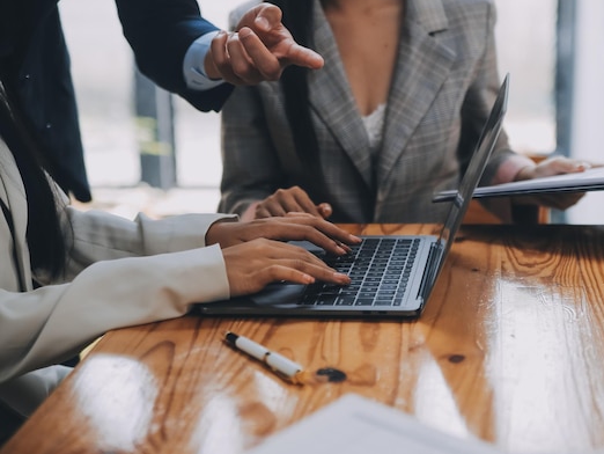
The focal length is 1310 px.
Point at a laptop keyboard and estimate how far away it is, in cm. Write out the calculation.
Location: (368, 275)
Opposite edges: (300, 304), (417, 253)
Apparent size = sqrt((417 - 300)**2 + (304 - 253)**2) = 128 px
Real size ~ 12.0 cm
Depth = focal length * real size / apparent size = 1310 * 12.0 / 128 = 122.8 cm
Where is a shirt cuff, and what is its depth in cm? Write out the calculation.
Location: (197, 64)
Opposite edges: (198, 90), (201, 35)
Apparent size = sqrt((201 - 198)**2 + (90 - 35)**2) = 55 px
Real size ~ 6.6 cm
Depth = focal length * real size / apparent size = 1310 * 6.6 / 55 = 157.2 cm
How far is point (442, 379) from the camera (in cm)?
100.9
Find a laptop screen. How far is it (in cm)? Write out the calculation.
Location: (469, 181)
Opposite edges: (425, 297), (508, 74)
Apparent size = sqrt((508 - 425)**2 + (297 - 74)**2) = 238 px
Real size ~ 22.6 cm
Depth = focal length * real size / apparent size = 1310 * 22.6 / 238 = 124.4 cm
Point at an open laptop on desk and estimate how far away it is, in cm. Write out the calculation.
Location: (377, 261)
Opposite edges: (204, 314), (505, 112)
Apparent size = sqrt((505 - 204)**2 + (314 - 112)**2) = 362 px
Real size ~ 33.3 cm
Depth = focal length * real size / apparent size = 1310 * 33.3 / 362 = 120.5 cm
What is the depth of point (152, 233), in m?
1.295
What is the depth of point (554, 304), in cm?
116.8
